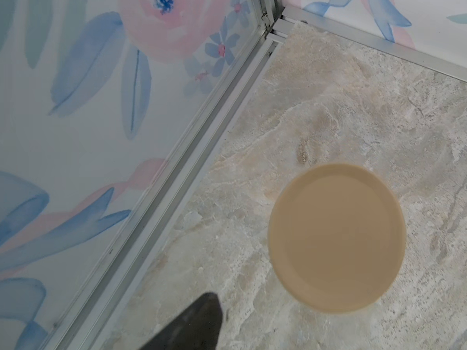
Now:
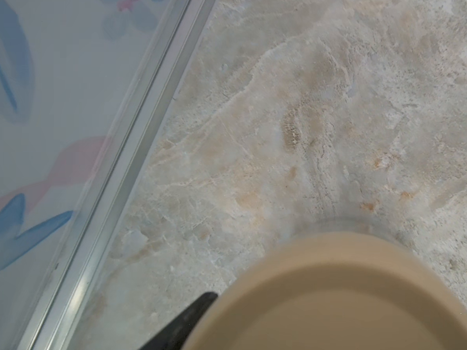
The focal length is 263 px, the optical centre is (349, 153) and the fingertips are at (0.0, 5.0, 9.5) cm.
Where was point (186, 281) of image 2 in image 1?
[226, 246]
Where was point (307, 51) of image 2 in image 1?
[314, 109]
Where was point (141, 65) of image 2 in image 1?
[197, 114]
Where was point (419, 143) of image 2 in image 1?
[381, 164]
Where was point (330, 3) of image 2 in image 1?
[329, 84]
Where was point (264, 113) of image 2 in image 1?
[285, 142]
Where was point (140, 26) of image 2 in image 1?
[203, 90]
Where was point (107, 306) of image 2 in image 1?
[167, 262]
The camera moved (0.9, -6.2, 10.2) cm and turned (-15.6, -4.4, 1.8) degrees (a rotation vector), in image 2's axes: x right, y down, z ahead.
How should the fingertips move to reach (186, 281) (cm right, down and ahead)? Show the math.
In image 1: (226, 246)
Lens distortion: small
Without the rotation = (226, 246) rotated by (15.6, 4.4, -1.8) degrees = (258, 172)
Parallax in y = 172 − 281 = -109 px
Pixels from centre = 172 − 153 = 19 px
Depth = (focal length × move down − pixels from centre × move ahead) ÷ parallax = (263 × (-6.2) − 19 × 10.2) ÷ (-109) = (-1630.6 − 193.8) ÷ (-109) = -1824.4 ÷ (-109) = 16.7 cm
Right of the camera ≈ -10.4 cm
Down from the camera ≈ 7.6 cm
Offset = (right, down, depth) − fingertips = (-10.4, 7.6, 16.7) − (0.0, 5.0, 9.5) = (-10.4, 2.6, 7.2) cm
Between the fingers? no
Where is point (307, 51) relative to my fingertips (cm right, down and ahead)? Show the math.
In image 1: (314, 109)
Lens distortion: small
Without the rotation = (314, 109) rotated by (15.6, 4.4, -1.8) degrees = (330, 31)
Parallax in x = 330 − 307 = 23 px
Pixels from centre = 330 − 349 = -19 px
Depth = (focal length × move right − pixels from centre × move ahead) ÷ parallax = (263 × 0.9 − (-19) × 10.2) ÷ 23 = (236.7 − (-193.8)) ÷ 23 = 430.5 ÷ 23 = 18.7 cm
Right of the camera ≈ -3.0 cm
Down from the camera ≈ -6.8 cm
Offset = (right, down, depth) − fingertips = (-3.0, -6.8, 18.7) − (0.0, 5.0, 9.5) = (-3.0, -11.8, 9.2) cm
Between the fingers? no
